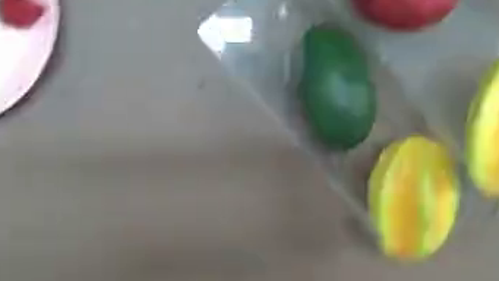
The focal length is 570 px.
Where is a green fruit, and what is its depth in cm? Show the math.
Position in the image: (335, 88)
Opposite edges: (319, 25), (350, 148)
Span in pixels = sqrt((350 - 319)^2 + (148 - 25)^2) = 127 px
Real span: about 9.8 cm
Distance = focal length * real span / span in pixels = 570 * 9.8 / 127 = 44.0 cm
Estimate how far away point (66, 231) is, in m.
0.519
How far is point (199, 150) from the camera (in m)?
0.510
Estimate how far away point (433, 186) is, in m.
0.441
